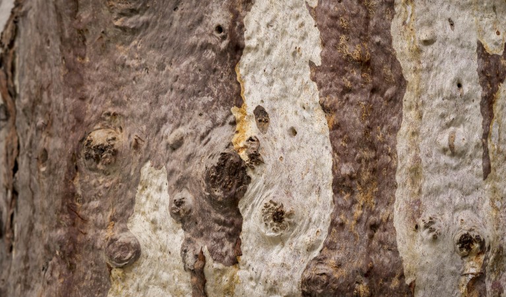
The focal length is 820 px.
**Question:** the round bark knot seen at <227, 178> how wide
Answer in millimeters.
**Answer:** The round bark knot seen at <227, 178> is approximately 48 millimeters in width.

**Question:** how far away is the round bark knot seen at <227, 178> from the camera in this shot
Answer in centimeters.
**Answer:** The round bark knot seen at <227, 178> lies at roughly 88.3 centimeters from the camera.

